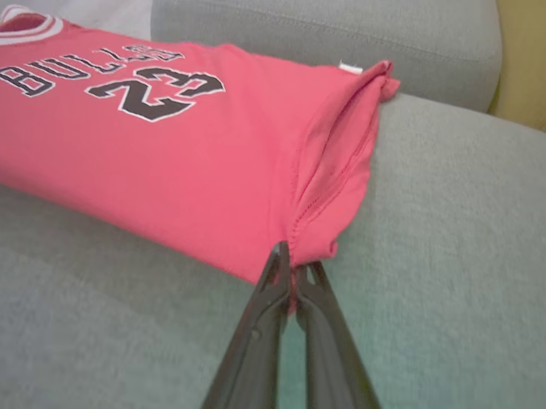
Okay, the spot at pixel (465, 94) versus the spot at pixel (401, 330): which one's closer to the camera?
spot at pixel (401, 330)
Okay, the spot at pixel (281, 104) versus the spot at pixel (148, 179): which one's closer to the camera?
spot at pixel (148, 179)
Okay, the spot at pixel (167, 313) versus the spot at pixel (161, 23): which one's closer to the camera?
spot at pixel (167, 313)
